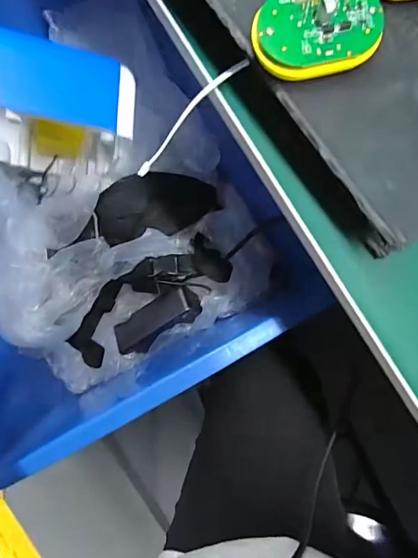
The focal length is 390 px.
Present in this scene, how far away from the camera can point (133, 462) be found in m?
0.89

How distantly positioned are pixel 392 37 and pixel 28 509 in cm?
107.2

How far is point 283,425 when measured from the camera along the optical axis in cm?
46.2

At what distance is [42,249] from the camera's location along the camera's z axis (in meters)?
0.58

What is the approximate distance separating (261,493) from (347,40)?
451mm

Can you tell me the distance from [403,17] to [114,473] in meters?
0.97

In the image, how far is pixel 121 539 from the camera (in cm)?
87.5

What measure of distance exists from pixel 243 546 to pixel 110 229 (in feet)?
1.50

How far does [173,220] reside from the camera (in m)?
0.58

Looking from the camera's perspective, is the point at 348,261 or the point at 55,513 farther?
the point at 55,513

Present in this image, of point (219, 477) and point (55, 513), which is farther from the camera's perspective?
point (55, 513)

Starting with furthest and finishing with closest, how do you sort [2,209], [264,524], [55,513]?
[55,513], [2,209], [264,524]

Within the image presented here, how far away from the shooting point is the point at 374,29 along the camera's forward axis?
0.16 meters

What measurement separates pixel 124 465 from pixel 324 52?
93.8cm

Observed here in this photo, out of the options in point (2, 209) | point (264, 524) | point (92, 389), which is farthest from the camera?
point (92, 389)

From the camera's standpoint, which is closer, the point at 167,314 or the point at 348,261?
the point at 348,261

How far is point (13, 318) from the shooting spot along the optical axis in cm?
46.5

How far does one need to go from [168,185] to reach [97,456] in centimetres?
67.5

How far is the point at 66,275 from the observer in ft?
1.78

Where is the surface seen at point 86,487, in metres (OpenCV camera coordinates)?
(-0.290, 0.491, 0.890)

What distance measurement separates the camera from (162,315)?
1.850 feet

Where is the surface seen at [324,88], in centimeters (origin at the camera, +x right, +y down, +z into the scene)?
(5.1, -8.4, 17.4)

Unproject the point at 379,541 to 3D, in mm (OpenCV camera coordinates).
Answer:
(191, 298, 427)
